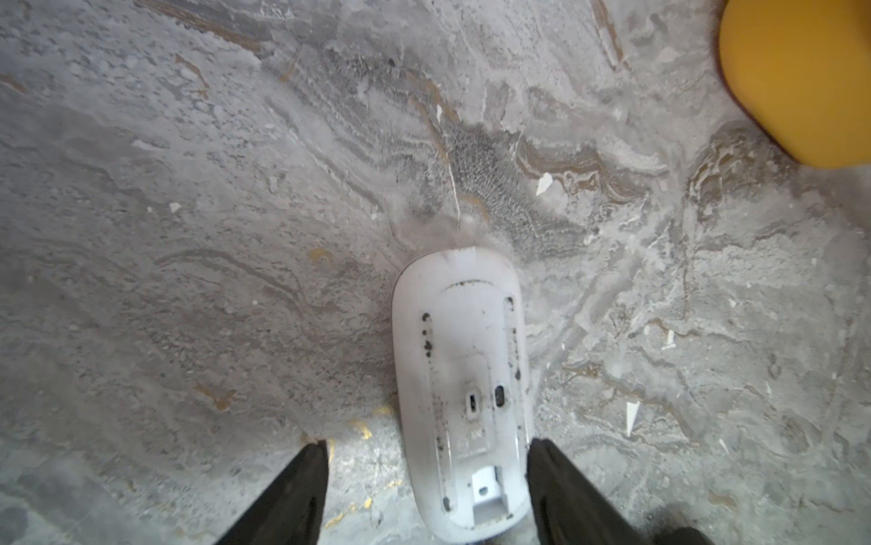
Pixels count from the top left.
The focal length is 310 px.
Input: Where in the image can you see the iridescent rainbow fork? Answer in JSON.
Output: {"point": null}
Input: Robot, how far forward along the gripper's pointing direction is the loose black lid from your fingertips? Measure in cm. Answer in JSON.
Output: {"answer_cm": null}
